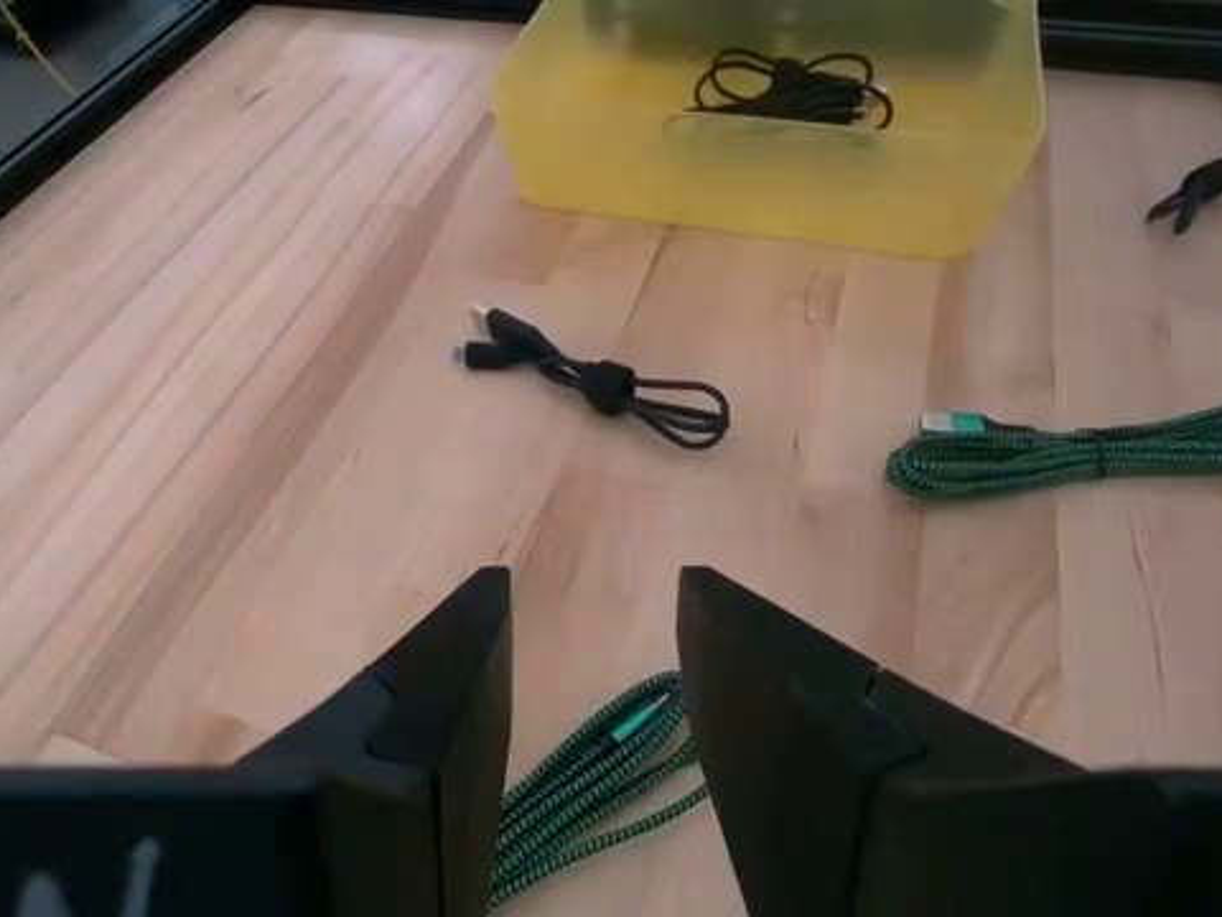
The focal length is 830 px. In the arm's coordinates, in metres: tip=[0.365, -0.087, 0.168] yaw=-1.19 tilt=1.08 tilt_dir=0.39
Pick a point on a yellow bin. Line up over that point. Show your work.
Yellow bin: at (902, 189)
Spot straight below the gripper: below the picture
Error right in the picture ≈ 0.161 m
Error up in the picture ≈ 0.290 m
Picture right, in the arm's axes = (cos(yaw), sin(yaw)) = (cos(-1.19), sin(-1.19)) = (0.372, -0.928)
Picture up, in the arm's axes = (-sin(yaw), cos(yaw)) = (0.928, 0.372)
Move = error right × picture right + error up × picture up = 0.161 × (0.372, -0.928) + 0.290 × (0.928, 0.372) = (0.329, -0.042) m
New position = tip + move = (0.365, -0.087) + (0.329, -0.042) = (0.694, -0.129) m
Distance to move = √(0.329² + (-0.042)²) = 0.332 m
Lined up before the move (within 0.02 m)? 0.332 ≥ 0.02, so no
